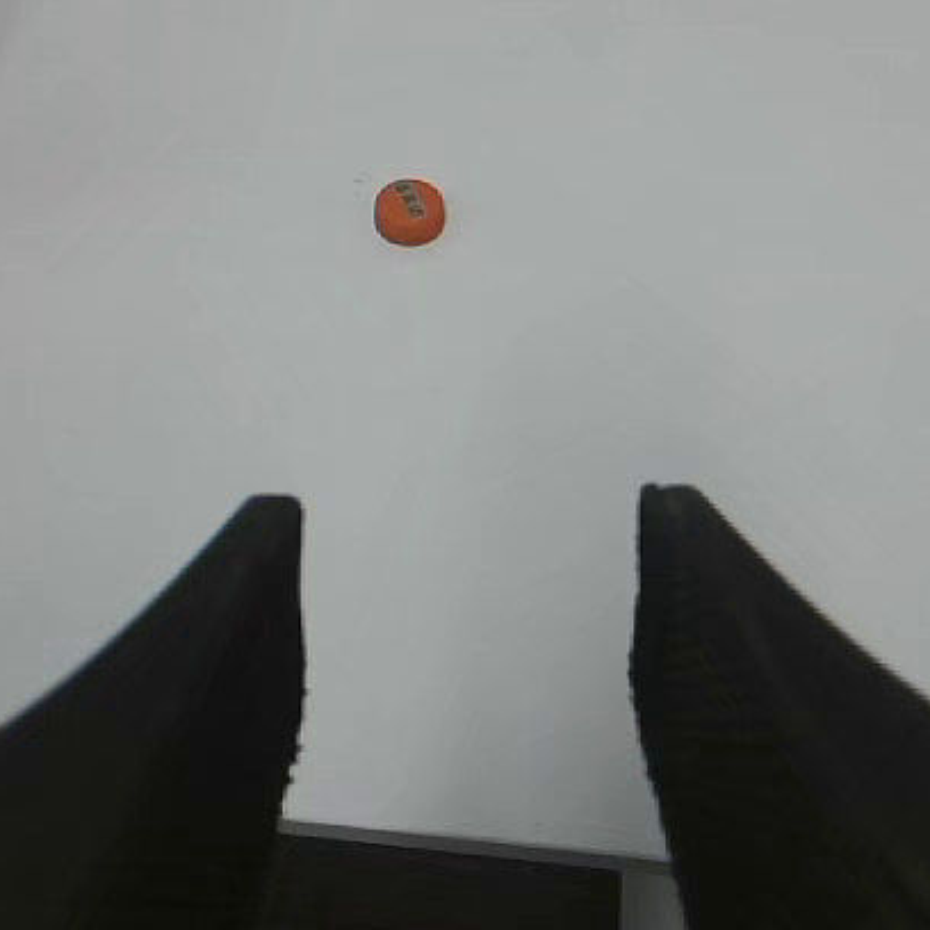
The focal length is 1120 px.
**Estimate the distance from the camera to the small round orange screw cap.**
18.2 in or so.

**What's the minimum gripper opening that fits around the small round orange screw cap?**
Approximately 1.1 in.

